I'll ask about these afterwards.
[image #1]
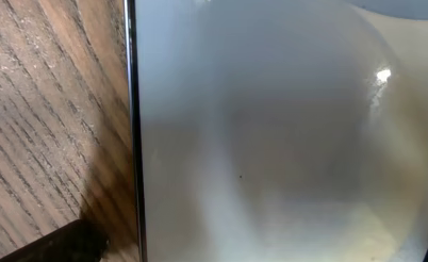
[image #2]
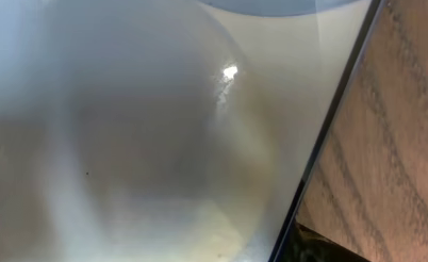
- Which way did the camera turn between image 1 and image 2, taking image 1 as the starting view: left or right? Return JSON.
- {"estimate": "right"}
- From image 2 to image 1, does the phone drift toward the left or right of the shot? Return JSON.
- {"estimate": "right"}
